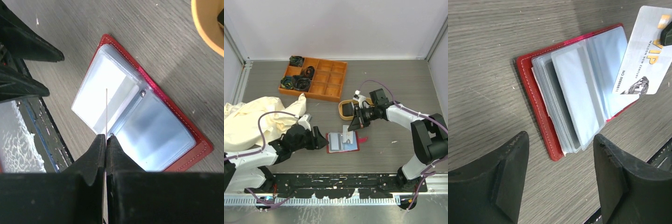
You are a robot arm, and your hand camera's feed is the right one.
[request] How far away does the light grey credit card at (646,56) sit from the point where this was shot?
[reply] Depth: 18.7 centimetres.
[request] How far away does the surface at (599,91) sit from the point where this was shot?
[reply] Depth: 22.1 centimetres.
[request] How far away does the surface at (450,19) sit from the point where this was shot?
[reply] Depth: 14.0 centimetres.
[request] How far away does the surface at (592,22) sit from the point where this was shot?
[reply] Depth: 22.2 centimetres.
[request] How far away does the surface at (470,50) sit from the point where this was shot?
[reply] Depth: 14.9 centimetres.
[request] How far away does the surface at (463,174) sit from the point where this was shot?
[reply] Depth: 7.3 centimetres.
